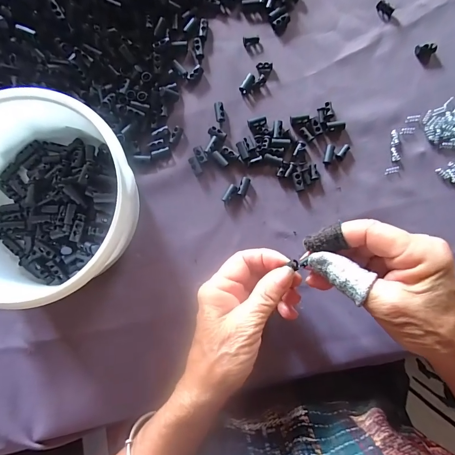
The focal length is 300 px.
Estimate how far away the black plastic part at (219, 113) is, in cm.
30.0
